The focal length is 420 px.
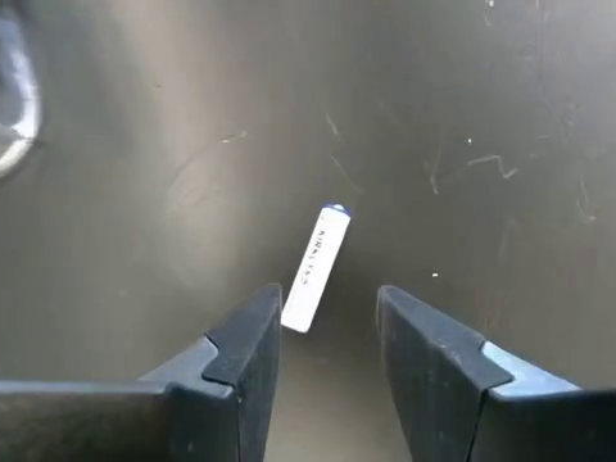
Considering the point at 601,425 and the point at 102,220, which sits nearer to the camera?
the point at 601,425

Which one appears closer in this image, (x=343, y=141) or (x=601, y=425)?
(x=601, y=425)

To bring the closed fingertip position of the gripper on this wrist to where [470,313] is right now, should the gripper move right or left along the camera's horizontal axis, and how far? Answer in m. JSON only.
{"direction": "right", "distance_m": 0.053}

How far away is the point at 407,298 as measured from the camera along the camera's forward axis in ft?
0.319

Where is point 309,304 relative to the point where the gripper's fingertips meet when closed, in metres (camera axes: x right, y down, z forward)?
(-0.005, 0.007, 0.041)

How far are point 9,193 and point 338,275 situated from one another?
126 mm

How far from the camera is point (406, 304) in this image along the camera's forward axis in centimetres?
9.3

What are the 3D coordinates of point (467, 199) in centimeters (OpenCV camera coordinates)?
(5.8, -1.1, 15.4)

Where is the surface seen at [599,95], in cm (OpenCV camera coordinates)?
(10.8, -5.0, 15.7)

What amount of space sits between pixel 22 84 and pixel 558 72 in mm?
201

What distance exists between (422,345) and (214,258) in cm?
9.3

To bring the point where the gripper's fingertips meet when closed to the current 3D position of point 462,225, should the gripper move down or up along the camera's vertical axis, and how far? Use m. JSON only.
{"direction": "up", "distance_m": 0.022}

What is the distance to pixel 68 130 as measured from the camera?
0.500 ft

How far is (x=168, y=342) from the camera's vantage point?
14.9 cm

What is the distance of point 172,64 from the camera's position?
0.155 metres

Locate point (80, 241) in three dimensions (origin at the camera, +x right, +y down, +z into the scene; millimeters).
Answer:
(-84, 4, 150)

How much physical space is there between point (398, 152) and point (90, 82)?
4.67 inches

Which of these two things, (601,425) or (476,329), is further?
(476,329)

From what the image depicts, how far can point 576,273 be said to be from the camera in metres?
0.153

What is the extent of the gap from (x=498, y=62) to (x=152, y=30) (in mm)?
131

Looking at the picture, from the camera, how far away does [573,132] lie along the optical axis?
15.6cm

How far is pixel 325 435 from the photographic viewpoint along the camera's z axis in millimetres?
148

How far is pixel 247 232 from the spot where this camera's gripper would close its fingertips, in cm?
5.4

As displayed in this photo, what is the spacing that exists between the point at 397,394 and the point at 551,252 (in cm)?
9.7

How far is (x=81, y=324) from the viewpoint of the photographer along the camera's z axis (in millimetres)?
148
